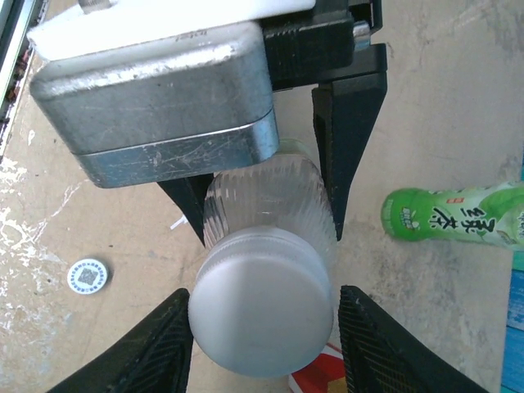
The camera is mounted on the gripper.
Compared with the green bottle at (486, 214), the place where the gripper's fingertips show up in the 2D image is lower.
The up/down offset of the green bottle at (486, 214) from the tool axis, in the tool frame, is 8.0 centimeters down.
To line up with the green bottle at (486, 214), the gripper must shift right.
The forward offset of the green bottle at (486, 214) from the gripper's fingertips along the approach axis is 18.5 centimeters.
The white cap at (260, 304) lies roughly 1.7 centimeters from the fingertips.
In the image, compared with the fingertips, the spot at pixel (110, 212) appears higher.
